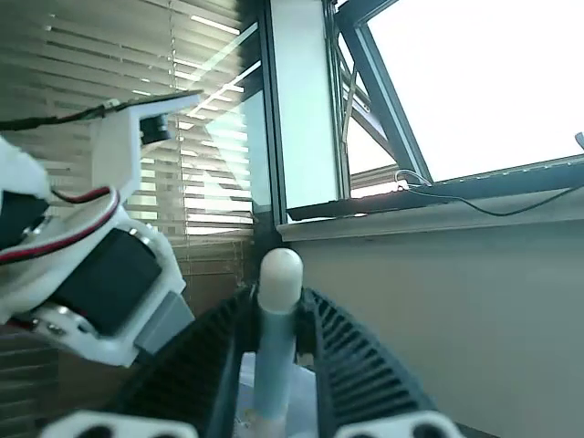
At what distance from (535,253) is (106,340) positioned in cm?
42.2

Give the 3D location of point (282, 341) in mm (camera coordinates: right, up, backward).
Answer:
(-6, -37, -125)

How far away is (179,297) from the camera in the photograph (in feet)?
0.54

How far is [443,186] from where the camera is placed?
464 mm

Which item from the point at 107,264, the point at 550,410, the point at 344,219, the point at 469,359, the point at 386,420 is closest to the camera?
the point at 386,420

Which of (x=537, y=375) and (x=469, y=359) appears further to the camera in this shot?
(x=469, y=359)

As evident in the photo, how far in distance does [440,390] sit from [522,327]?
0.15 meters

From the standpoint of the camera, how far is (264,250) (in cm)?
76.8

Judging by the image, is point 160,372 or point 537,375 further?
point 537,375

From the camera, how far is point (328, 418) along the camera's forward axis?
0.08 metres

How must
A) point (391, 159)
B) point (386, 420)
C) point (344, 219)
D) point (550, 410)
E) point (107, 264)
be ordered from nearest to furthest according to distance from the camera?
1. point (386, 420)
2. point (107, 264)
3. point (550, 410)
4. point (344, 219)
5. point (391, 159)

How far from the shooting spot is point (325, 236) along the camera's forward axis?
65.4cm

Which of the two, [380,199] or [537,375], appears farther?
[380,199]

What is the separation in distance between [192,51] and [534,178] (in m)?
0.60

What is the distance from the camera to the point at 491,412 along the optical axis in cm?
47.8

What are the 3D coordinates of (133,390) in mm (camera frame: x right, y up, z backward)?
(-34, -34, -83)

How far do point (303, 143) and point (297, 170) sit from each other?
0.200 ft

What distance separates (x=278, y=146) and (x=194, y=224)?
0.21m

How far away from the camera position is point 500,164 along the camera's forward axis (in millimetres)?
833

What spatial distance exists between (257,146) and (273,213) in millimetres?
135

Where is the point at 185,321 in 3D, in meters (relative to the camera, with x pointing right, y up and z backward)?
(-0.047, -0.041, -0.166)

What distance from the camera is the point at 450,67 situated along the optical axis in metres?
0.82

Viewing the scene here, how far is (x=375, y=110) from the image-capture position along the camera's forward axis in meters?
0.98
